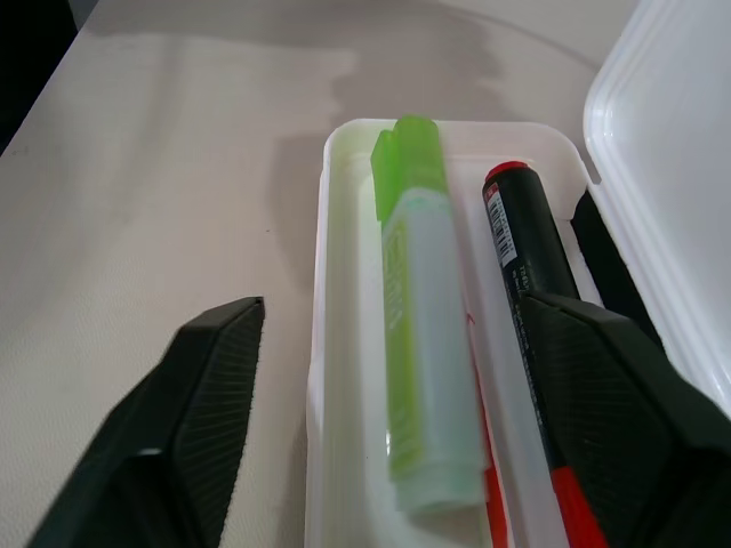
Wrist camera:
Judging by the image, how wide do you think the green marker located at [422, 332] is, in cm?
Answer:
2.3 cm
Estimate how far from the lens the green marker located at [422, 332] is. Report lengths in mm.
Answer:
123 mm
